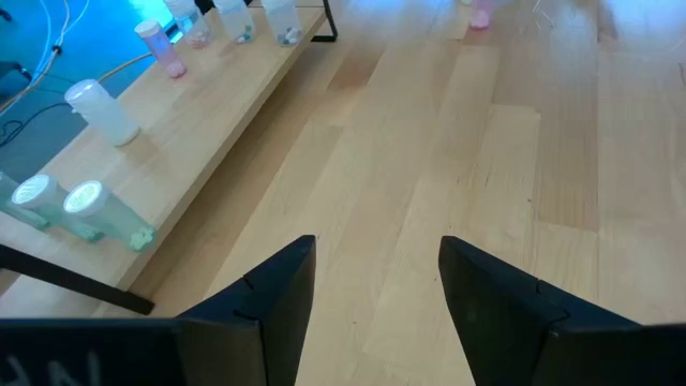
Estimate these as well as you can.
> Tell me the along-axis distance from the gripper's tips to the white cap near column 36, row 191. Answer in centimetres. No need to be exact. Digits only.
14
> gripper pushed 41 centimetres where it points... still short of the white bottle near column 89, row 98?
nope
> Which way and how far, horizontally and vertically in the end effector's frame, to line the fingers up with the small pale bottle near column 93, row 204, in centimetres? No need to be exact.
left by 18, down by 3
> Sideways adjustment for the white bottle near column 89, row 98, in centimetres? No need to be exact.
left by 25
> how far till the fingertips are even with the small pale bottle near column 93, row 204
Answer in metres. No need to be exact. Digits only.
0.12
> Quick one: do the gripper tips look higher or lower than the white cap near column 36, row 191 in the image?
lower
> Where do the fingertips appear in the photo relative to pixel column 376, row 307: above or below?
above
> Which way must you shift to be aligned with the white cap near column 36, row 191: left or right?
left
